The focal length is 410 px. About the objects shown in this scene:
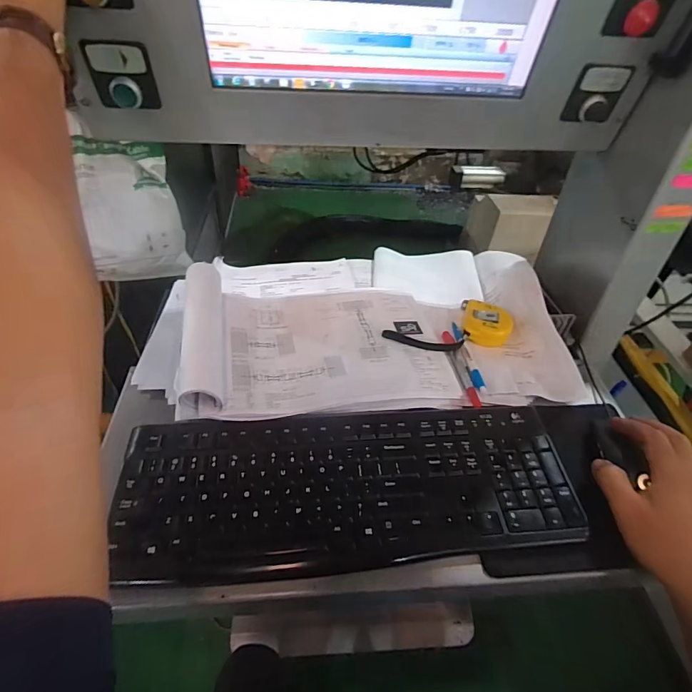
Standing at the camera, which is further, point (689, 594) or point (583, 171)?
point (583, 171)

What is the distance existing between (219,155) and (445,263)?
6.951ft

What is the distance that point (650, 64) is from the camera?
44.7cm

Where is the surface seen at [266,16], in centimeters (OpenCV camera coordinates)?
(-7.5, -31.1, 38.8)

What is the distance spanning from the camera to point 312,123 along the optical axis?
0.48 metres

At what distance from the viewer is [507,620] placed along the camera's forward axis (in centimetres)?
133.5

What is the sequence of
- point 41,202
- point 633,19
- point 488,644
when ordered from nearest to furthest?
point 41,202 → point 633,19 → point 488,644

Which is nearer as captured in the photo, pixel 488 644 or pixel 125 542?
pixel 125 542

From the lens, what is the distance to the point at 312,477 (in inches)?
15.70

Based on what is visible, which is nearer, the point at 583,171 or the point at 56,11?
the point at 56,11

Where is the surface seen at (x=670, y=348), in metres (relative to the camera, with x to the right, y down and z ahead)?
(0.860, 0.007, 1.088)

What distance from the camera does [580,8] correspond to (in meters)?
0.40

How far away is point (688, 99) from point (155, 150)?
70.9 centimetres

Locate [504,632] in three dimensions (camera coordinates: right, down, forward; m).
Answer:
(0.508, 0.917, 1.316)

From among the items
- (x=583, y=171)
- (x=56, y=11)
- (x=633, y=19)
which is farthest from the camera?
(x=583, y=171)

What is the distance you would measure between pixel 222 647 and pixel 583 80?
147.0cm

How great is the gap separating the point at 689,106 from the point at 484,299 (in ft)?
1.01

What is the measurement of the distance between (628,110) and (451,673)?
4.737 ft

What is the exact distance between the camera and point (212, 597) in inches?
13.49

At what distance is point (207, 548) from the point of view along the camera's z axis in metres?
0.35

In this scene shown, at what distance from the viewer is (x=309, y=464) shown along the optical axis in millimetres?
407

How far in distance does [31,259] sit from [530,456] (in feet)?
1.47

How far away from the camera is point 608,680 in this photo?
1198 millimetres
